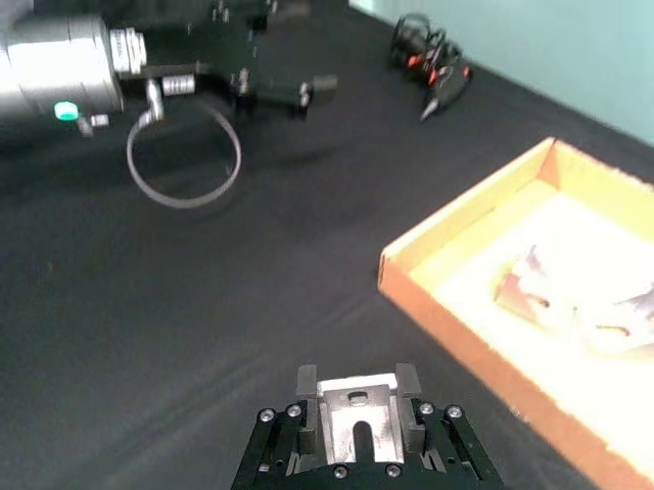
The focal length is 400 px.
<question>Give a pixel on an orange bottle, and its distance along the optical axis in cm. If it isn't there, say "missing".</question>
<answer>missing</answer>
<question>distance from camera to the box at (465, 209), in cm? If it isn't there, say "missing".</question>
<answer>Estimated at 30.2cm.</answer>
